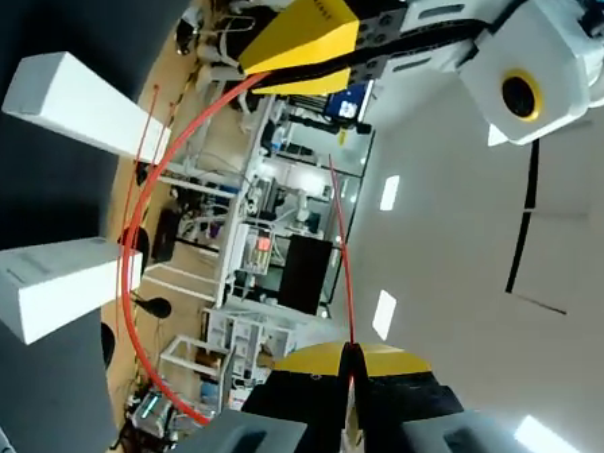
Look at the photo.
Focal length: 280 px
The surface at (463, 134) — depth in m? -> 2.65 m.
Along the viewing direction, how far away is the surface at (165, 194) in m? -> 2.18 m.
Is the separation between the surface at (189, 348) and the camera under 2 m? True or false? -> False.
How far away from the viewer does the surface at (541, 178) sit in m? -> 1.41 m.
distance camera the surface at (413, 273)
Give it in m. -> 3.15 m.
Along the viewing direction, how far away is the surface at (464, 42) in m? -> 0.12 m.
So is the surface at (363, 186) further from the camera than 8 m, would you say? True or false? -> False.
